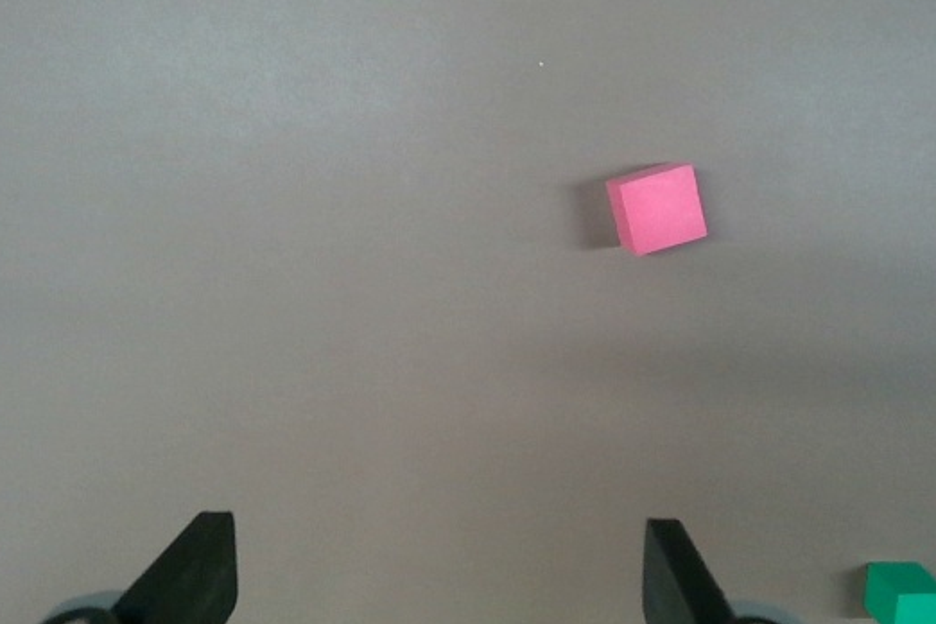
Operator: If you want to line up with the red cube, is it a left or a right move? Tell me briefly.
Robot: Right!
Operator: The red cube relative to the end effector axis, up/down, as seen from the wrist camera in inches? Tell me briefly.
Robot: Just 3.8 inches up.
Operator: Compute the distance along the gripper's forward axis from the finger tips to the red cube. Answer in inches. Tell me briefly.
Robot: Something like 15.6 inches.
